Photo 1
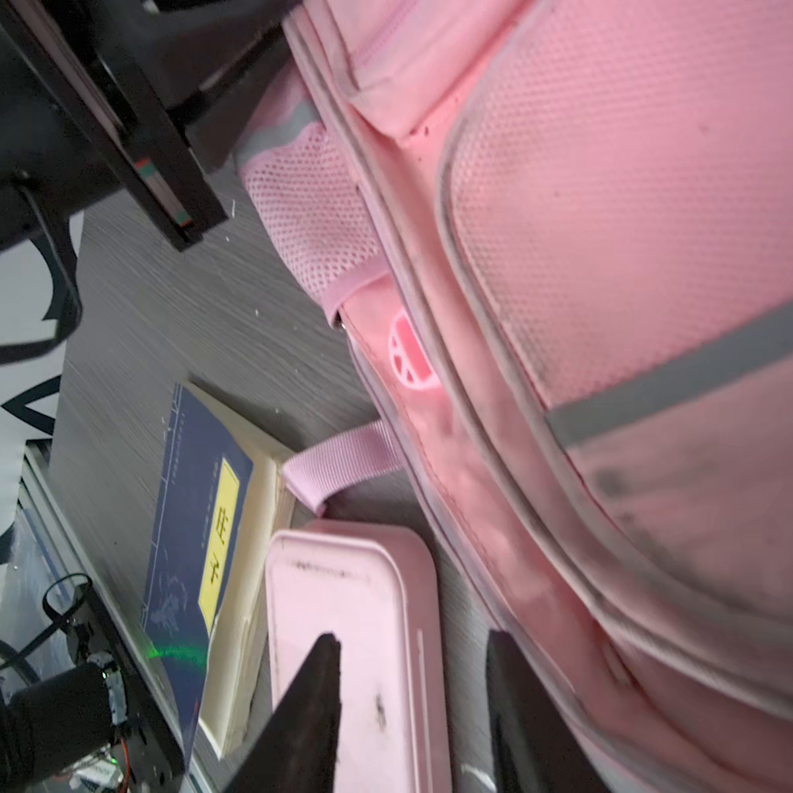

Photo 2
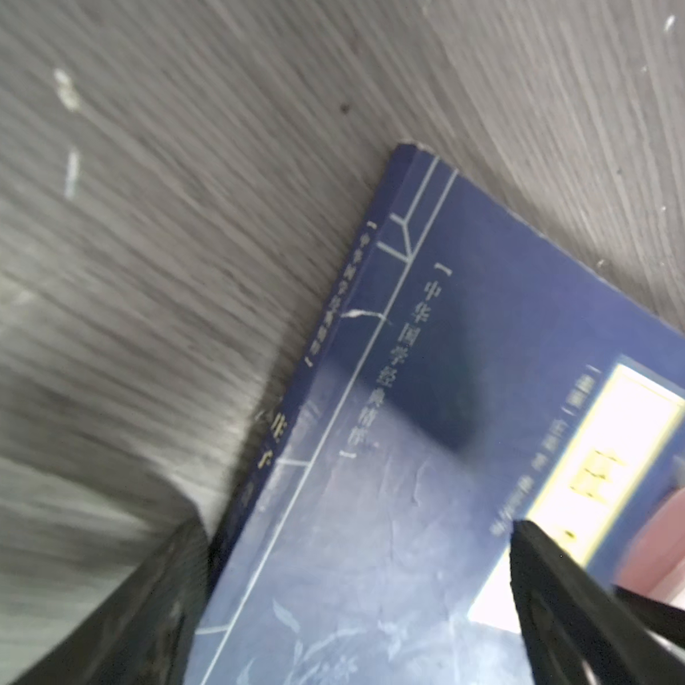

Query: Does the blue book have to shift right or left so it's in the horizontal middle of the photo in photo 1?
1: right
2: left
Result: 1
